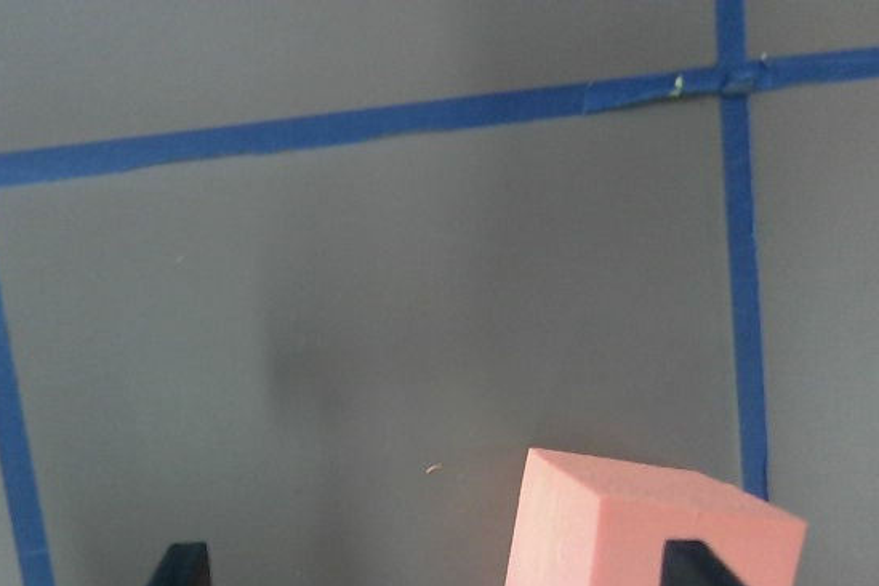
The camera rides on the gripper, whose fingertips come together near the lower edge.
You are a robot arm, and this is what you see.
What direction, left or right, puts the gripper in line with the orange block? right
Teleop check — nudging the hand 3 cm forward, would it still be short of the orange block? yep
